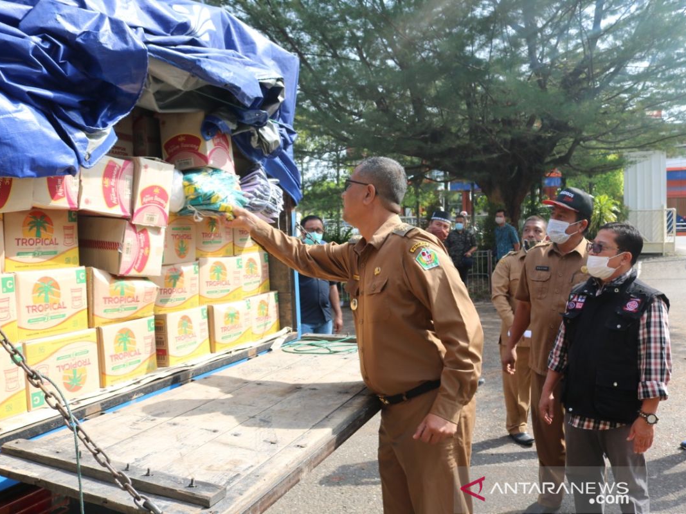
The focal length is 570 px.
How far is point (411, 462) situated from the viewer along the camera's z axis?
2613 millimetres

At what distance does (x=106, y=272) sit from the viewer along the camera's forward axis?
2.81 metres

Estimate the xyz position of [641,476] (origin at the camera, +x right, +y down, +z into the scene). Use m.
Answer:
(1.53, 1.12, 2.95)

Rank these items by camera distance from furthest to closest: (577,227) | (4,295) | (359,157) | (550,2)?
1. (359,157)
2. (550,2)
3. (577,227)
4. (4,295)

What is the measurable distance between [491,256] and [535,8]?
19.8ft

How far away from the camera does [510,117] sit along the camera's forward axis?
32.2 ft

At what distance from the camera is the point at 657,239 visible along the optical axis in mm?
19726

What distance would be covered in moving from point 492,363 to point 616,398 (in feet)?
15.8

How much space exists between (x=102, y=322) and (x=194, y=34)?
1530 millimetres

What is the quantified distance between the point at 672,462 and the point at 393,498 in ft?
9.43

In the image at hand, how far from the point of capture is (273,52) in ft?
12.3

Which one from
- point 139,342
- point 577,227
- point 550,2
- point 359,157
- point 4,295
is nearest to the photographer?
point 4,295

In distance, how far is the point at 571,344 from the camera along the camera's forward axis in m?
3.16

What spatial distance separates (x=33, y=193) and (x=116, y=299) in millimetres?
689

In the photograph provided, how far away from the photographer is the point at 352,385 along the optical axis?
3028 millimetres

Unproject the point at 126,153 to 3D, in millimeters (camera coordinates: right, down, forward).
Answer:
(-1227, -584, 3235)

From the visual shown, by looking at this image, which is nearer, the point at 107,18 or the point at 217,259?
the point at 107,18

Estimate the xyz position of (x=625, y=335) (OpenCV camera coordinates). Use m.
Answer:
(1.41, 0.39, 2.88)

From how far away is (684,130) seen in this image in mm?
10190

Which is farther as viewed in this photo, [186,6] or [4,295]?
[186,6]

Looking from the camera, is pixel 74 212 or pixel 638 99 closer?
pixel 74 212

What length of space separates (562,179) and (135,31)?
1423cm

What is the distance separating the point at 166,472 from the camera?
1.95 metres
